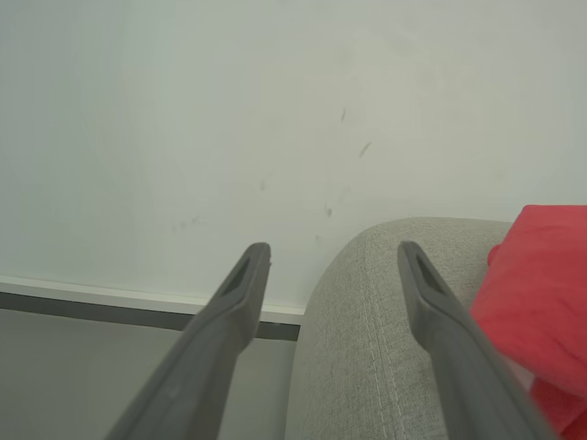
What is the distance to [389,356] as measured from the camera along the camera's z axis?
14.6 centimetres

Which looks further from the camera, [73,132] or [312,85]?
[73,132]

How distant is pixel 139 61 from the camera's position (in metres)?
0.384

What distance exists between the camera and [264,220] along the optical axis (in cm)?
45.0

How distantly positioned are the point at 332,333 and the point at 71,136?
407 mm

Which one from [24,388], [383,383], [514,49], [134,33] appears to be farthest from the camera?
[24,388]

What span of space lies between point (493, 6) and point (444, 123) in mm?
122

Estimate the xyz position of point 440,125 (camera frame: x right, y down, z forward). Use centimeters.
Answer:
(17.2, -11.2, 36.4)

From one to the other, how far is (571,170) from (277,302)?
0.450 metres

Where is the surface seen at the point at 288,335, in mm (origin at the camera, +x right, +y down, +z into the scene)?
(-9, 188, 521)

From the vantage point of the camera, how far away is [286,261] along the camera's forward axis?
0.474 m

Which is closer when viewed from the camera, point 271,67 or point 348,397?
point 348,397

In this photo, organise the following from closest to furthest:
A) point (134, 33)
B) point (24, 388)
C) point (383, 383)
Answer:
point (383, 383) → point (134, 33) → point (24, 388)

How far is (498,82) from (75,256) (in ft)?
2.014

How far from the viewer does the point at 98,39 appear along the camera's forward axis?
0.380 meters

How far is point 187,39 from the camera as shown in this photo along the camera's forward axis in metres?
0.367

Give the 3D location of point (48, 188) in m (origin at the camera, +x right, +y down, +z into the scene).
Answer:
(-0.321, -0.040, 0.470)

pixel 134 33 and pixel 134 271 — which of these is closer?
pixel 134 33

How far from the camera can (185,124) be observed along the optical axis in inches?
16.05

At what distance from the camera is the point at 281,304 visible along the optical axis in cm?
50.9

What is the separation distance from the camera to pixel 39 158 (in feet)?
1.484

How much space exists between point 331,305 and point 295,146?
22.0 centimetres

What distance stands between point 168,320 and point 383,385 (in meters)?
0.479
